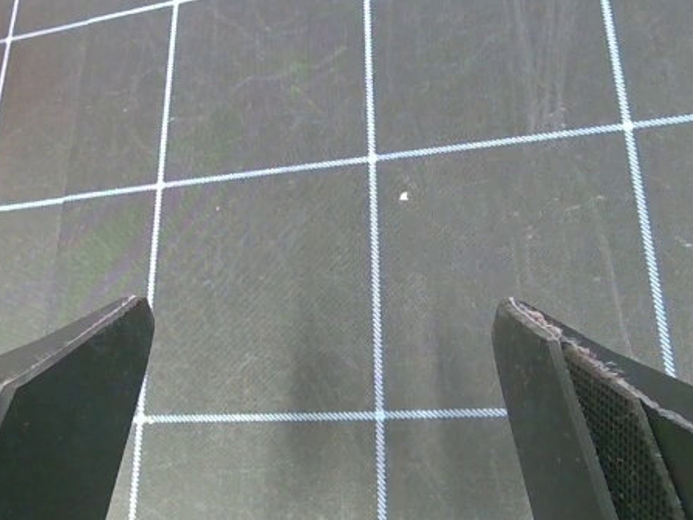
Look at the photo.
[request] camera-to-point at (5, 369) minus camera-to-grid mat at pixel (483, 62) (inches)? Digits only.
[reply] -6.8
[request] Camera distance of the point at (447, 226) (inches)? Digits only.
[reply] 9.8
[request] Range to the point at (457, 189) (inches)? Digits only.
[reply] 9.9
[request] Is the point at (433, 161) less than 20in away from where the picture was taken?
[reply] Yes
